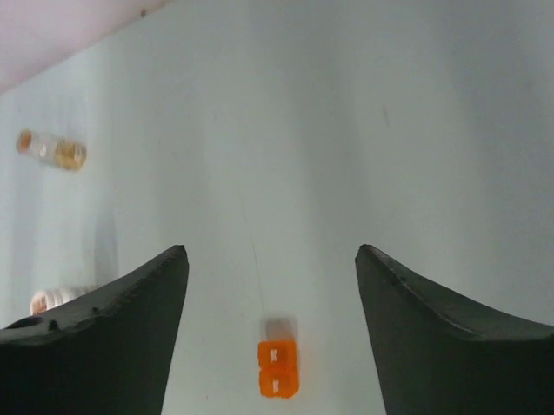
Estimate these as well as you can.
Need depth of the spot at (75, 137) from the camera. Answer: Somewhere near 667 millimeters.
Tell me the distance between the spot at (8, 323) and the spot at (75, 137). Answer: Around 354 millimeters.
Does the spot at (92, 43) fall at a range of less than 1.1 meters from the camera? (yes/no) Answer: yes
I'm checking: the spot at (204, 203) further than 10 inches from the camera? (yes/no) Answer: yes
